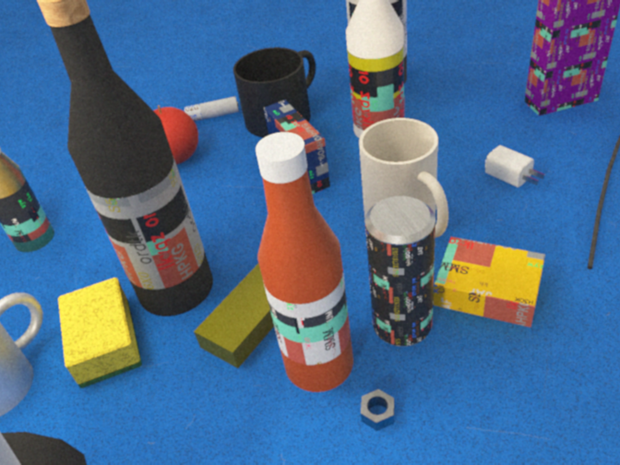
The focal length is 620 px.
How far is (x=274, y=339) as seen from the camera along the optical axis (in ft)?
1.861

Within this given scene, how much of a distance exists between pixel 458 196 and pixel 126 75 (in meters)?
0.565

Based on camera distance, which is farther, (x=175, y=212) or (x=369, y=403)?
(x=175, y=212)

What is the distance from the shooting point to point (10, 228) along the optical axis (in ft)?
2.193

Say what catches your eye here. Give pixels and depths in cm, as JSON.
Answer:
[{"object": "battery", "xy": [212, 109], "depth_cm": 83.5}, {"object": "bottle", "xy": [128, 171], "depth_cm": 48.4}, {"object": "charger", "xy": [511, 167], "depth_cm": 66.5}]

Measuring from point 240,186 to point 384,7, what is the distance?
0.838 feet

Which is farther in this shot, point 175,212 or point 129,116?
point 175,212

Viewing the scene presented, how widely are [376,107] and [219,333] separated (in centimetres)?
33.6

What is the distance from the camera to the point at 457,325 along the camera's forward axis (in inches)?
21.87

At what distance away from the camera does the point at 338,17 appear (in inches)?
40.46

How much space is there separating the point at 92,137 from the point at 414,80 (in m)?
0.515

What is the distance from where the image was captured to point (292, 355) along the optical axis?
1.623 ft

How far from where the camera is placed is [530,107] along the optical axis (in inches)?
30.68

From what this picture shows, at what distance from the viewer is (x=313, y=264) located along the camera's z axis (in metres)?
0.425

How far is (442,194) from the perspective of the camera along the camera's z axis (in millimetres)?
560

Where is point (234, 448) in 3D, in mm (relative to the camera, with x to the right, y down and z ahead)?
(-59, 171, 495)

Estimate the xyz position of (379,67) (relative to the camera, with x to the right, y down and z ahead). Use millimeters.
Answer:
(78, -183, 695)

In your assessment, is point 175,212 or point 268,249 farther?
point 175,212
